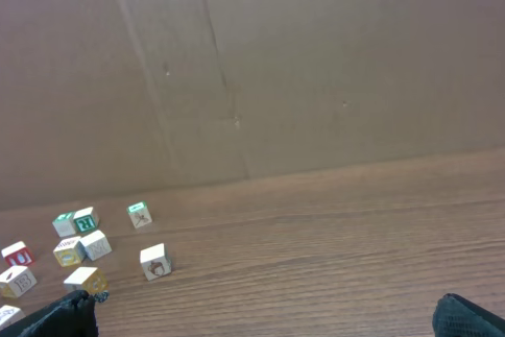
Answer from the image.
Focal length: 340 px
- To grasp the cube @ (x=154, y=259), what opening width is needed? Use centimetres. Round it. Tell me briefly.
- For the cube @ (x=154, y=259), the width is 3 cm.
